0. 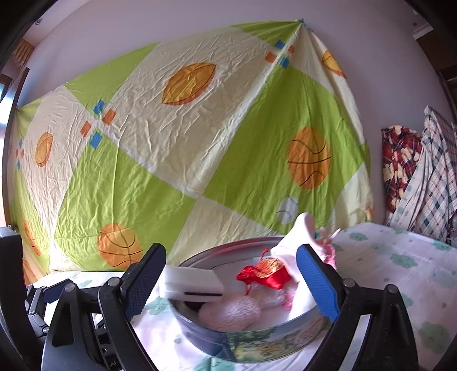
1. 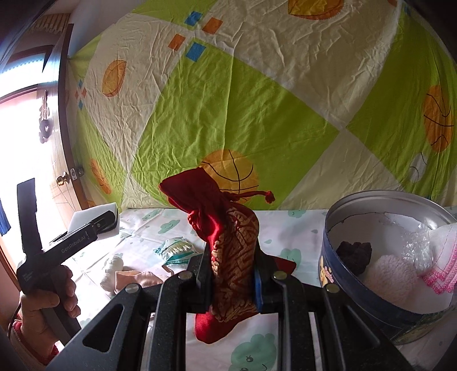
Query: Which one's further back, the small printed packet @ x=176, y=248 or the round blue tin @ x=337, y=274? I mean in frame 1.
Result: the small printed packet
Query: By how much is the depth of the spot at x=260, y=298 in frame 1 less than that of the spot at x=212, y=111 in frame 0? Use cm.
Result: 31.3 cm
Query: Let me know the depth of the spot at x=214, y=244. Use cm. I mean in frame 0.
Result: 43.8 cm
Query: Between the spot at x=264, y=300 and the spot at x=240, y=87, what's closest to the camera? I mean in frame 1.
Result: the spot at x=264, y=300
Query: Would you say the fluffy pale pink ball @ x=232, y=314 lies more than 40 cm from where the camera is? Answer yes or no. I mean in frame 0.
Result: no
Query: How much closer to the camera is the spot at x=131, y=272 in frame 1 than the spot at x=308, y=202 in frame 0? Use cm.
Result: 19.9 cm
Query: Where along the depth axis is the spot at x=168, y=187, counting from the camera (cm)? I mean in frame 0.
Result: 38.7 cm
